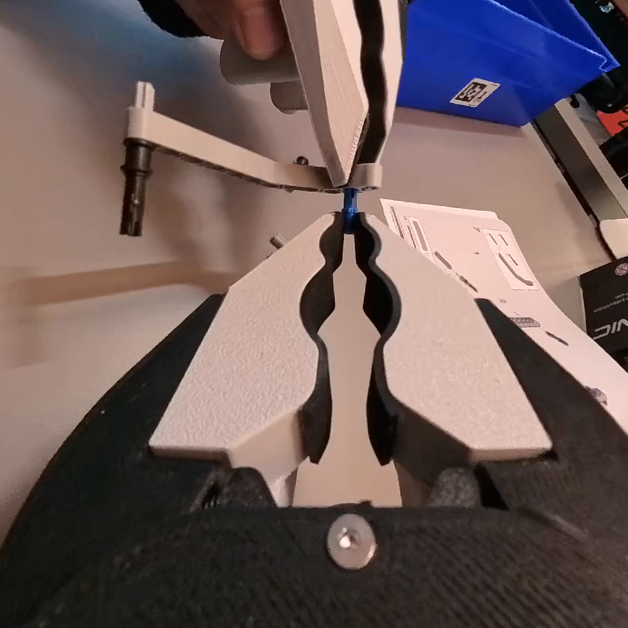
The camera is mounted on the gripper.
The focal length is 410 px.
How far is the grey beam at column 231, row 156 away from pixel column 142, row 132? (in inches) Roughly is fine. 1
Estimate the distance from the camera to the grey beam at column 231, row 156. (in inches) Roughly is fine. 5
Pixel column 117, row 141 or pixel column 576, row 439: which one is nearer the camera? pixel column 576, row 439
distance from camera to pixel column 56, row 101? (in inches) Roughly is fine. 7
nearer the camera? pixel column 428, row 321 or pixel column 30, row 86 pixel column 428, row 321
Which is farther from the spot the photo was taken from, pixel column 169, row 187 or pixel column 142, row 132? pixel column 169, row 187
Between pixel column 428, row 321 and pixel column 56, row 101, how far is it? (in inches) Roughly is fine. 8
